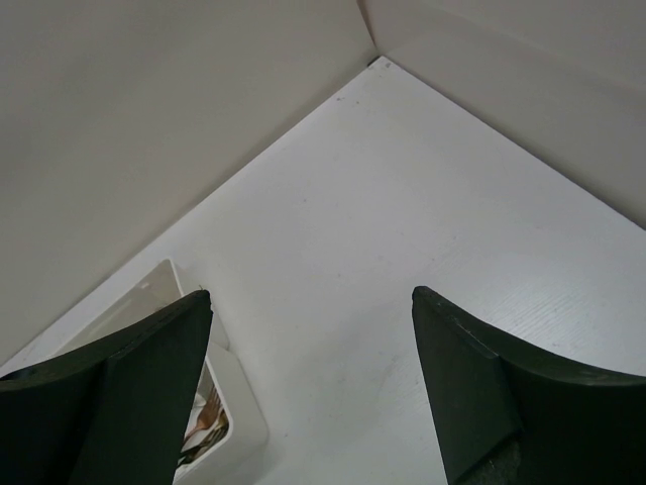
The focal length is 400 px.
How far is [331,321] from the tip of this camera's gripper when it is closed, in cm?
36.3

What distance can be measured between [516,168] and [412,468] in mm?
363

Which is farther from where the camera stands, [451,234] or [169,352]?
[451,234]

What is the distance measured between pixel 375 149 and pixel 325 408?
0.375 metres

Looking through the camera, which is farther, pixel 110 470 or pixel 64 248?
pixel 64 248

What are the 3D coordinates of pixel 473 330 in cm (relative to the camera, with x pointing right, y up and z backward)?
(3.6, -2.1, -9.7)

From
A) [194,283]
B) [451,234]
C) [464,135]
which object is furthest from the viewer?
[194,283]

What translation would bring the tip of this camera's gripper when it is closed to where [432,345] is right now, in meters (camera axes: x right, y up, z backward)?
(0.038, -0.011, 0.028)

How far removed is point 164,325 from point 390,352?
37.9 centimetres

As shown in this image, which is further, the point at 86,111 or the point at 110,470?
the point at 86,111

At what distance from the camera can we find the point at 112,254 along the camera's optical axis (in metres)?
0.738

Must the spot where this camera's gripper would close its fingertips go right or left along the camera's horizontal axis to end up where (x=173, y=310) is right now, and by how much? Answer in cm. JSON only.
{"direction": "left", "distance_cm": 4.0}

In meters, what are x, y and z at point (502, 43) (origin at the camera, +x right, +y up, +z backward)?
(0.189, 0.214, -0.420)

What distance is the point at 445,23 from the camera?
19.05 inches

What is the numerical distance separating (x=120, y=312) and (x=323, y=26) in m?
0.546

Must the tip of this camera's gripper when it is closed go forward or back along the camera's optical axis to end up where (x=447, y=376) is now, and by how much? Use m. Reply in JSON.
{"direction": "back", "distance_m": 0.044}

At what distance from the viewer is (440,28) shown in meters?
0.502

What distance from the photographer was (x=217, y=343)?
1.717ft

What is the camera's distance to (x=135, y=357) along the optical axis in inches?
3.54

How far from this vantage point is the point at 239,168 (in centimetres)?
74.4

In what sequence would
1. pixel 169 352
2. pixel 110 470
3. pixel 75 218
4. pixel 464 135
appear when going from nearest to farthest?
1. pixel 110 470
2. pixel 169 352
3. pixel 464 135
4. pixel 75 218

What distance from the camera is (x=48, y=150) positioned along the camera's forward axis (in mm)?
573

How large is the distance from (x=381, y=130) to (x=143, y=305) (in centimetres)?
44.9

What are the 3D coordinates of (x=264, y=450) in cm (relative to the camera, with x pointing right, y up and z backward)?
(-7.0, -23.9, -46.3)

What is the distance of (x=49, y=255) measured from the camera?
681 mm

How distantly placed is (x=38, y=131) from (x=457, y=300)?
0.603 meters

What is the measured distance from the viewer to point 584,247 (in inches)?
16.20
